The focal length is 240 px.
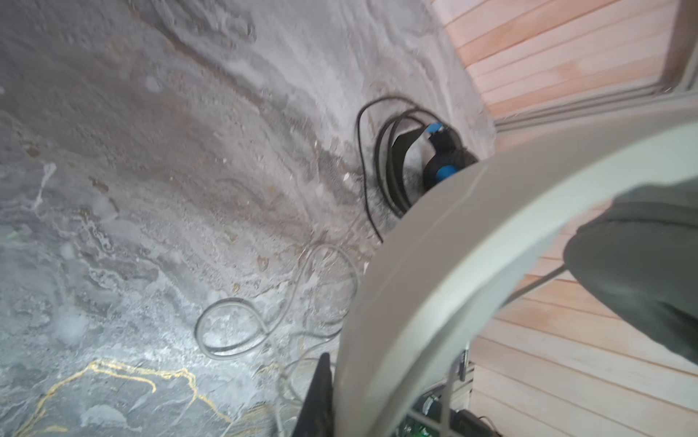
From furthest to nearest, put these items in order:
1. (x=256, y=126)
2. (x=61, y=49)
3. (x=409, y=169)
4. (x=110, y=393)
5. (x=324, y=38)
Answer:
1. (x=409, y=169)
2. (x=324, y=38)
3. (x=256, y=126)
4. (x=110, y=393)
5. (x=61, y=49)

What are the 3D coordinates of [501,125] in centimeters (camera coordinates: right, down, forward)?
(53.4, -31.3, 81.8)

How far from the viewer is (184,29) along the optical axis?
0.20 metres

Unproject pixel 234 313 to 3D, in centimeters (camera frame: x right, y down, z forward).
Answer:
(-10.6, 8.2, 24.3)

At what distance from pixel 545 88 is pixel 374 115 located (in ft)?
2.04

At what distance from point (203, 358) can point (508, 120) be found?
38.87 inches

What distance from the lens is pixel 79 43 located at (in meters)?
0.16

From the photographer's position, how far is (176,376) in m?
0.21

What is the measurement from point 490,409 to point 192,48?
100.5 centimetres

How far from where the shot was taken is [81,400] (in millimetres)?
172

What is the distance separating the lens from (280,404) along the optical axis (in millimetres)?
283

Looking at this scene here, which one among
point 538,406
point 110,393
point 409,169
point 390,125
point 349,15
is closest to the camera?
point 110,393

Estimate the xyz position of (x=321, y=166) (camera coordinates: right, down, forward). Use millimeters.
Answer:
(-26, -68, 308)

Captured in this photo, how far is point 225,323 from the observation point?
23.7 cm

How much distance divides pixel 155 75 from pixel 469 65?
715 millimetres

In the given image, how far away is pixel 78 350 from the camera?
170 mm

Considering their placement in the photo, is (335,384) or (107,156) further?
(107,156)

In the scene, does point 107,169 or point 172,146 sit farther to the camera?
point 172,146

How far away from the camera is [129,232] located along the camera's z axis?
0.609 ft

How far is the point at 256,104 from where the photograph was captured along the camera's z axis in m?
0.25

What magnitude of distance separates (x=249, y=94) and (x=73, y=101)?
4.96 inches

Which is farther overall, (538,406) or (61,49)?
(538,406)

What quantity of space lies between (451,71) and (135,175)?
610 mm
